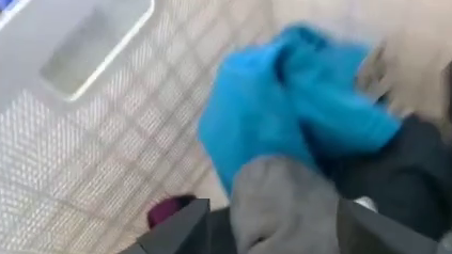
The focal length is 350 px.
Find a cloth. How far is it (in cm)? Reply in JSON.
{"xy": [285, 109], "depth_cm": 19.2}
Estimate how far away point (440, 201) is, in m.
0.198
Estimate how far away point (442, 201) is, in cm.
19.8
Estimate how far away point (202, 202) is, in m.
0.101
